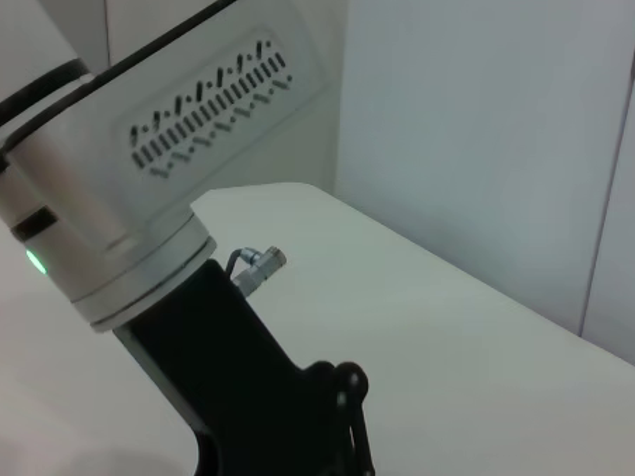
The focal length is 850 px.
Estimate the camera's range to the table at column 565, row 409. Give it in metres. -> 0.516 metres
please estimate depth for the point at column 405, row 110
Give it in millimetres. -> 820 millimetres
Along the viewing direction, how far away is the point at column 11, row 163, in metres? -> 0.281 metres
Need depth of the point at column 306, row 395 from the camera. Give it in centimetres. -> 33.2 centimetres
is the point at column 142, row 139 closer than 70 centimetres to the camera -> yes
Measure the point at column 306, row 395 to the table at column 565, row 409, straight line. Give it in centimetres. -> 24.5 centimetres
